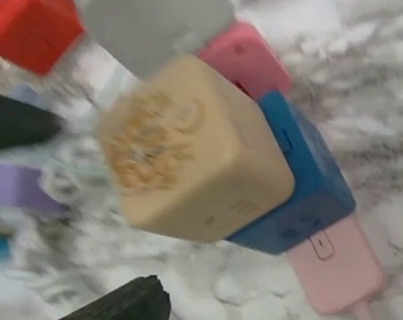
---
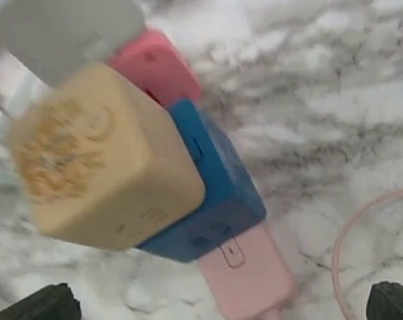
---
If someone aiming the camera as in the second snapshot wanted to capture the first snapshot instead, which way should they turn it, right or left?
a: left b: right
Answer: a
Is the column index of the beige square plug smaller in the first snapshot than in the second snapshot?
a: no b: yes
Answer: a
